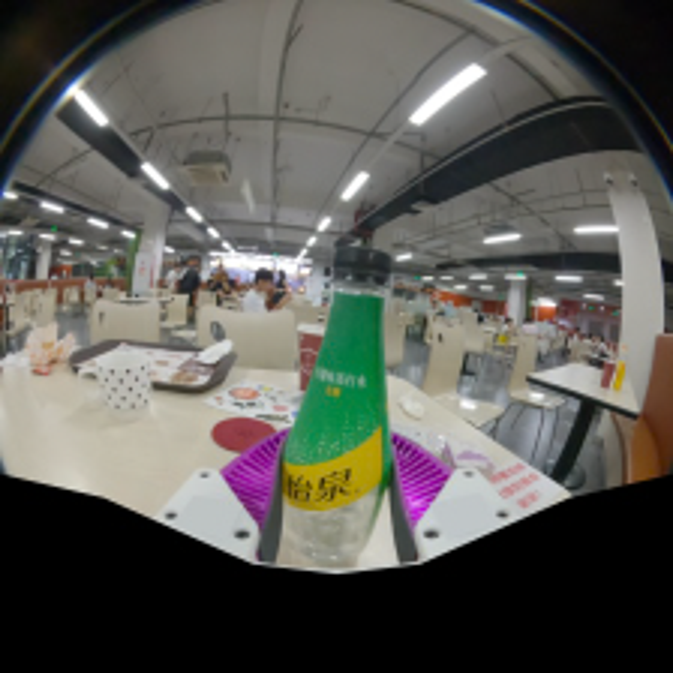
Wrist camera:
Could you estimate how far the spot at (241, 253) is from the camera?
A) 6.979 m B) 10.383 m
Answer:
A
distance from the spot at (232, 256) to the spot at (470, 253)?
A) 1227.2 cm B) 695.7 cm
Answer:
B
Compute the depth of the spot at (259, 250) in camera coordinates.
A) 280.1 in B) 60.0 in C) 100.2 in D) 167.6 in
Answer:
A
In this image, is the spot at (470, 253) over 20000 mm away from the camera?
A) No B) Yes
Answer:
A
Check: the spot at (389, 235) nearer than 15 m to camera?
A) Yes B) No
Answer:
A
